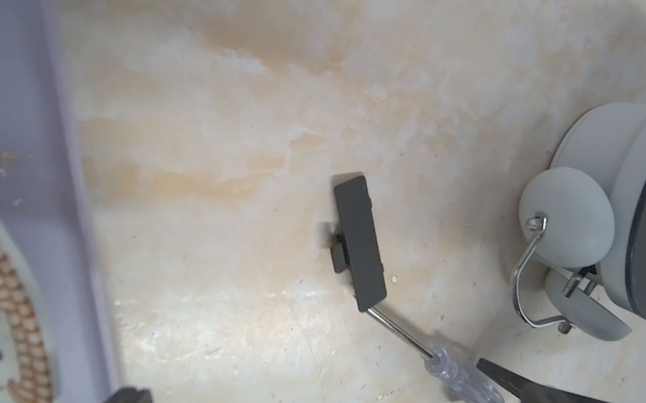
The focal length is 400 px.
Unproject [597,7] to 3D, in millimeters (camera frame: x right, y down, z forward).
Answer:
(150, -100, 210)

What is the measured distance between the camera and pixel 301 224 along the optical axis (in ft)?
0.534

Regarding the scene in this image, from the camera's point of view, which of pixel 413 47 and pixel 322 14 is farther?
pixel 413 47

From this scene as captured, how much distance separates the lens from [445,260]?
0.687 feet

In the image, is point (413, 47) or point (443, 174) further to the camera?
point (443, 174)

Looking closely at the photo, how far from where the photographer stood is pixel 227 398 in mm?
170

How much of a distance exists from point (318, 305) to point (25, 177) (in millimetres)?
118

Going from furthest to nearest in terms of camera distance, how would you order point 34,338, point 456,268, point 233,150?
point 456,268, point 233,150, point 34,338

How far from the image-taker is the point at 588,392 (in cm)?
33.1

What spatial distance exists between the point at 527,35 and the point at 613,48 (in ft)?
0.253

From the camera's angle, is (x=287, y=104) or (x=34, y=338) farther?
(x=287, y=104)

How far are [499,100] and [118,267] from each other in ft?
0.598

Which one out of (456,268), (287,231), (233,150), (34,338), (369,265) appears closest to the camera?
(34,338)

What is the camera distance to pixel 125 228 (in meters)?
0.131

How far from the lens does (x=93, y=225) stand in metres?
0.127

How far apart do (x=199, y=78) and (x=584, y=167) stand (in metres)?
0.204

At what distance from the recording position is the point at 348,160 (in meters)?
0.164

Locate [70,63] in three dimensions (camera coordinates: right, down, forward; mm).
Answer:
(-73, -37, 111)

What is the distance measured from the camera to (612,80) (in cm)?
23.5

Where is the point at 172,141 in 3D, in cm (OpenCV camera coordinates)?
(-5.0, -1.9, 13.0)

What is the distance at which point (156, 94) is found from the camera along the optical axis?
0.124 meters

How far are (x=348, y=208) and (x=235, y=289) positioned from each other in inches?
2.16

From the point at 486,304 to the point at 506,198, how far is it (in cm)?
6.1
